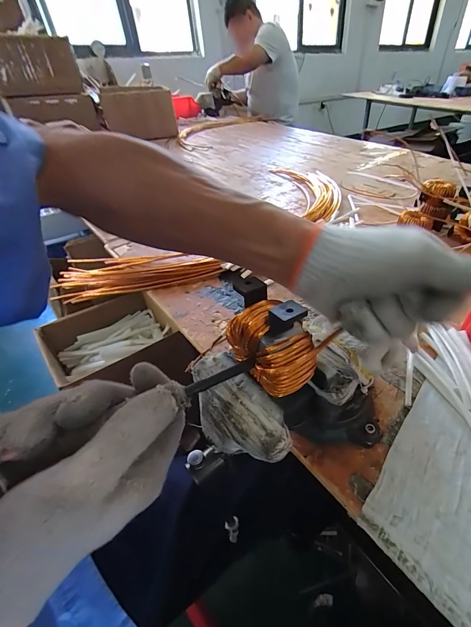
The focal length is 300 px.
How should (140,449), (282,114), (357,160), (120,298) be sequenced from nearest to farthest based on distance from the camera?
(140,449), (120,298), (357,160), (282,114)

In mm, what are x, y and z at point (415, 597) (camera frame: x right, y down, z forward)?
(417, 663, 579)

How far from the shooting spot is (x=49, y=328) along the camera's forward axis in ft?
3.278

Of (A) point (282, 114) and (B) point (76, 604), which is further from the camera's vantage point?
(A) point (282, 114)

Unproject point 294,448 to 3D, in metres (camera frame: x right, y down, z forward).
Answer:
(0.068, 0.153, 0.317)

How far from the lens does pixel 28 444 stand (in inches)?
6.93

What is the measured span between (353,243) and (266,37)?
7.642 ft

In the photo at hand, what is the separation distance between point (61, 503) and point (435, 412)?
0.367m

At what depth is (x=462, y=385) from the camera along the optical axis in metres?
0.338

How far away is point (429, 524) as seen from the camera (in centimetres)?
23.6

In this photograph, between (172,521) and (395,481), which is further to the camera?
(172,521)

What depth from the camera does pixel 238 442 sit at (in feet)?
0.714

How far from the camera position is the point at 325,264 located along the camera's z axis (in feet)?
0.728

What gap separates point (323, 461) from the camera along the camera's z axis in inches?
11.82

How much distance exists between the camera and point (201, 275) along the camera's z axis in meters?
0.615

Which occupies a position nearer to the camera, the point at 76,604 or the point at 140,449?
the point at 140,449

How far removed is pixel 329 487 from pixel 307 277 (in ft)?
0.705

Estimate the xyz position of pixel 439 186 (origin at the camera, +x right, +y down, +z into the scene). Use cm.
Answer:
(47.5, -28.7, 66.9)

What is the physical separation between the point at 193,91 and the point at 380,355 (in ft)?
8.019

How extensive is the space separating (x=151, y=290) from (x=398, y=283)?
47.1cm

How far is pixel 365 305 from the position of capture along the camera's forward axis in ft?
0.728

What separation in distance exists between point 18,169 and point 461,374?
49.3 centimetres

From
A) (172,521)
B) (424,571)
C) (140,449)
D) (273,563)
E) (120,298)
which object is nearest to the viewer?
(140,449)
